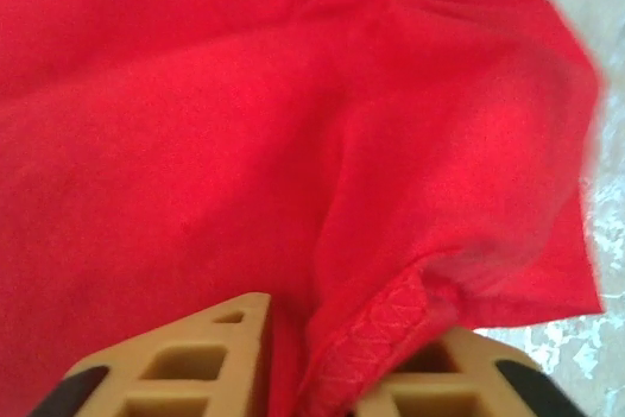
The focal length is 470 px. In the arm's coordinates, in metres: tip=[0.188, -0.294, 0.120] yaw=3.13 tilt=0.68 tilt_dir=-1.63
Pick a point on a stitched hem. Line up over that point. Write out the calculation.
Stitched hem: pixel (383, 328)
Where the gripper would land: (287, 278)
Gap right in the image ≈ 0.011 m
Gap up in the image ≈ 0.001 m
Image right, in the arm's axes = (cos(yaw), sin(yaw)) = (cos(3.13), sin(3.13)) = (-1.000, 0.012)
Image up, in the arm's axes = (-sin(yaw), cos(yaw)) = (-0.012, -1.000)
Move = gap right × image right + gap up × image up = 0.011 × (-1.000, 0.012) + 0.001 × (-0.012, -1.000) = (-0.011, -0.001) m
New position = tip + move = (0.188, -0.294) + (-0.011, -0.001) = (0.177, -0.295) m
Distance to move = √((-0.011)² + (-0.001)²) = 0.011 m
Lined up already (within 0.02 m)? 0.011 < 0.02, so yes
